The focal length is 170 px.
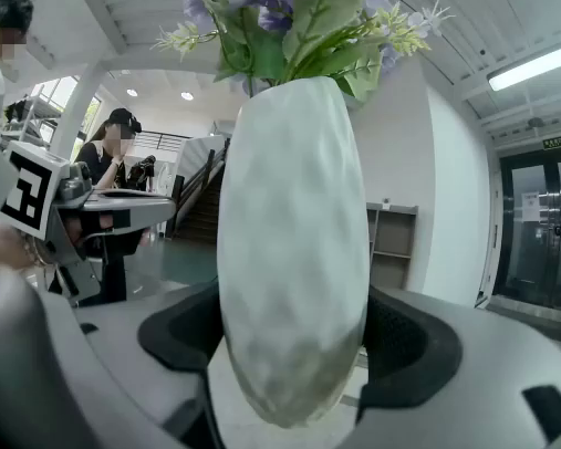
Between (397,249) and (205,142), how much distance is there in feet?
16.22

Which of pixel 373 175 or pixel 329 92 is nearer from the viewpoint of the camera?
pixel 329 92

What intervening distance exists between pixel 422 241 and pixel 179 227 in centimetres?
411.2

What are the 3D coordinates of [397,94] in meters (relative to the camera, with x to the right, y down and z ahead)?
(1.095, -1.216, 1.076)

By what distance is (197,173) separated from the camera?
4103 mm

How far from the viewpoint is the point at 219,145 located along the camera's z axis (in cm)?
545.5

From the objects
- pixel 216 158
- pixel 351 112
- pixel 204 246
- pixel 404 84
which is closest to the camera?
pixel 404 84

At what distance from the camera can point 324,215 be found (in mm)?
58

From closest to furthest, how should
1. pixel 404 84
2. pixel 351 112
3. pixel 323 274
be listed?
pixel 323 274 < pixel 404 84 < pixel 351 112

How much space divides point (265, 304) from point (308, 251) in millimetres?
26

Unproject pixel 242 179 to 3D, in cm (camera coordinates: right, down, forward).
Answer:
(-1.5, -1.7, 6.4)

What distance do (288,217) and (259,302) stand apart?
1.32 inches

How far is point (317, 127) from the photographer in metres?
0.06

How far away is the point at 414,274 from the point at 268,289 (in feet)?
4.17

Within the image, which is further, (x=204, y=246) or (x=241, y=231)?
(x=204, y=246)

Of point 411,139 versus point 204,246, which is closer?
point 411,139

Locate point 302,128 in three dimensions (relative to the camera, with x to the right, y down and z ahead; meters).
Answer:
(0.008, -0.037, 0.058)

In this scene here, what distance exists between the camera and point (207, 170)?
470.1cm

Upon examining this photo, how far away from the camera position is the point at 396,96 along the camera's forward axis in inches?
42.93

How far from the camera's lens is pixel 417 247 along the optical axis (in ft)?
3.00

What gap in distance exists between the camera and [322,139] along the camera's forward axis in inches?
2.29

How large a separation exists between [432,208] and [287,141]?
1.25 meters

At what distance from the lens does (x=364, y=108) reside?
1582mm
